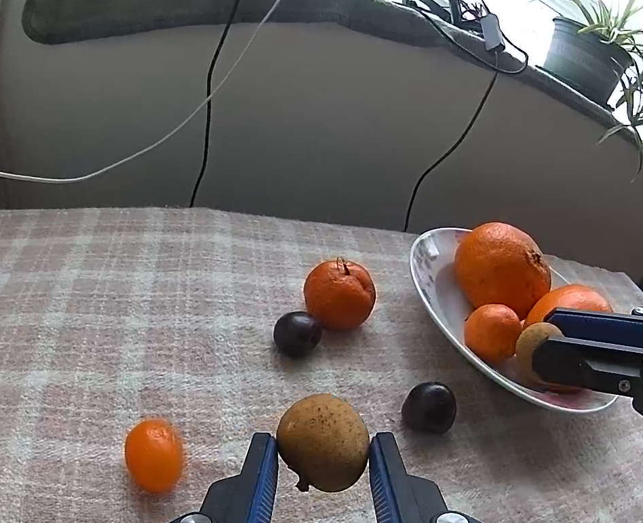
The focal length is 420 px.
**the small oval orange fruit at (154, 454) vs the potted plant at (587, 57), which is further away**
the potted plant

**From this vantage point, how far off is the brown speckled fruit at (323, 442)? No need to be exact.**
approx. 4 in

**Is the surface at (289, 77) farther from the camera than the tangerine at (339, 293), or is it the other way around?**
the surface at (289, 77)

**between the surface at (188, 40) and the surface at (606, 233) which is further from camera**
the surface at (606, 233)

